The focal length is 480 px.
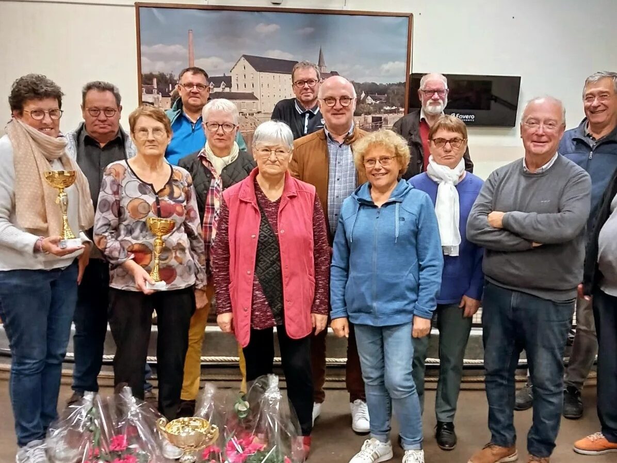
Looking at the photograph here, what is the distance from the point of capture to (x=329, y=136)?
230 centimetres

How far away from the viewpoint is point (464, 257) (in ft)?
6.96

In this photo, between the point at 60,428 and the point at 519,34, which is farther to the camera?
the point at 519,34

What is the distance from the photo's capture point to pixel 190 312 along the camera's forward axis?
2.09m

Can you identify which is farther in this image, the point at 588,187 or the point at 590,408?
the point at 590,408

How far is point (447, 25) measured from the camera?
403 centimetres

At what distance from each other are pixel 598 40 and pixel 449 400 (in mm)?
3579

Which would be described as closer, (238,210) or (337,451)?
(238,210)

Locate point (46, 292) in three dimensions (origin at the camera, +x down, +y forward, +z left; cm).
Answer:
(25, 193, 106)

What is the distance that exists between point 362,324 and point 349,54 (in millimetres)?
2749

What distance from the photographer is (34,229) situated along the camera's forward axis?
6.16 ft

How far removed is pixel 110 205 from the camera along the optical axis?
6.23 ft

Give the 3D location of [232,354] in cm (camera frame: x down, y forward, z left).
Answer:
(83, 320, 51)

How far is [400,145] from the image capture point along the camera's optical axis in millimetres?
1938

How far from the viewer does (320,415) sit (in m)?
2.62

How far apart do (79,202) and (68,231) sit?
20 cm

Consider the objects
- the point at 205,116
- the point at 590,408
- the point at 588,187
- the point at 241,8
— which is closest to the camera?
the point at 588,187

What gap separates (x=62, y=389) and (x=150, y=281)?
1.51 m

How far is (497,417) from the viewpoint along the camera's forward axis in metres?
2.09

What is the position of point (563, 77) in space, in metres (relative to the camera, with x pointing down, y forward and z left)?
(-1.35, 4.20, -2.24)

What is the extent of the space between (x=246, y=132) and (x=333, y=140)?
195 centimetres

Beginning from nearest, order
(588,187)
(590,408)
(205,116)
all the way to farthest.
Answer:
1. (588,187)
2. (205,116)
3. (590,408)

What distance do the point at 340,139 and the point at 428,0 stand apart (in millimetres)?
2412
